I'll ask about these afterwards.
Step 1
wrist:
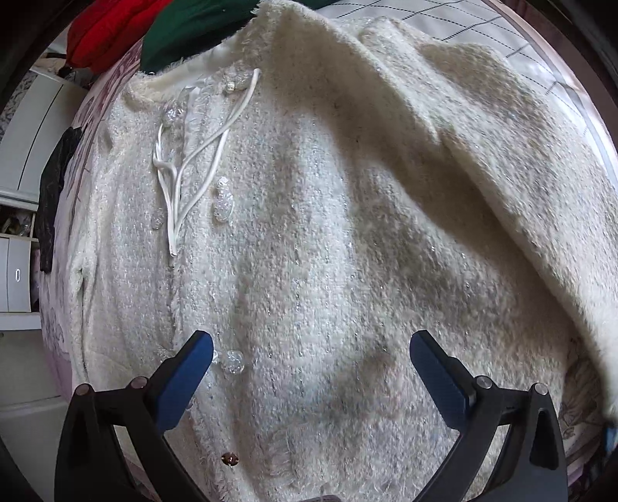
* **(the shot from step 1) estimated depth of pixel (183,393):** 2.8 inches
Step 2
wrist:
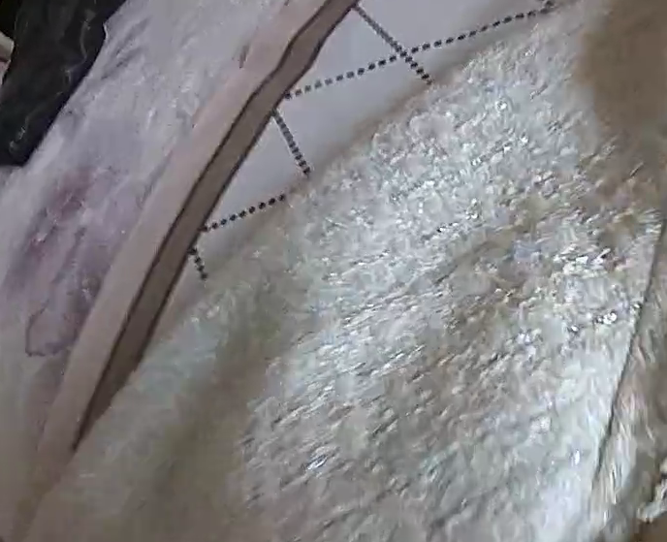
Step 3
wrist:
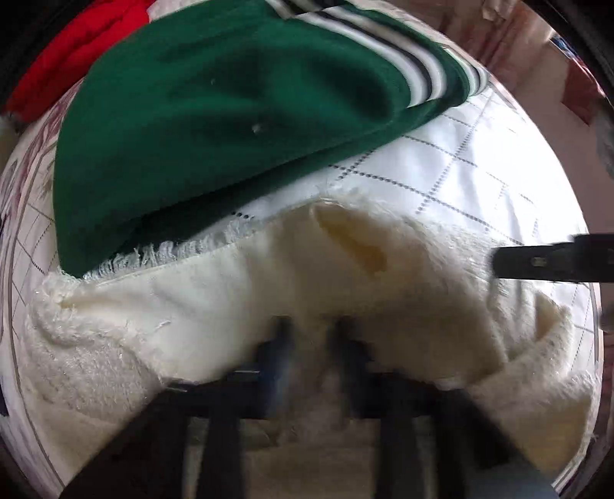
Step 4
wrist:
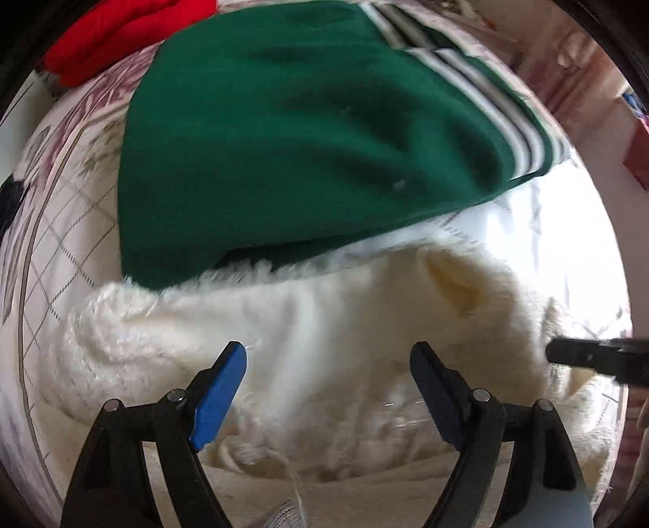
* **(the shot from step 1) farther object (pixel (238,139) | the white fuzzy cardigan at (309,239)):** Pixel (238,139)
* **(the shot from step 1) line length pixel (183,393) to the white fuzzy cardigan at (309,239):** 3.7 inches
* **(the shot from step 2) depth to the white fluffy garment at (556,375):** 4.6 inches
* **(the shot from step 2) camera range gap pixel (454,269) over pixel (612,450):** 1.2 inches
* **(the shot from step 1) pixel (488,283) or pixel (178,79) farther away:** Pixel (178,79)
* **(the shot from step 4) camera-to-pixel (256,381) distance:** 6.1 inches
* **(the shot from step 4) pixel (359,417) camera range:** 6.0 inches
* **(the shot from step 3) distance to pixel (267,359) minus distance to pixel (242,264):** -1.2 inches
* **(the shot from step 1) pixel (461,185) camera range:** 4.3 inches
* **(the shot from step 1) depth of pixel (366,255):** 4.7 inches
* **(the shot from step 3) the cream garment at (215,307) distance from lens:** 4.0 inches
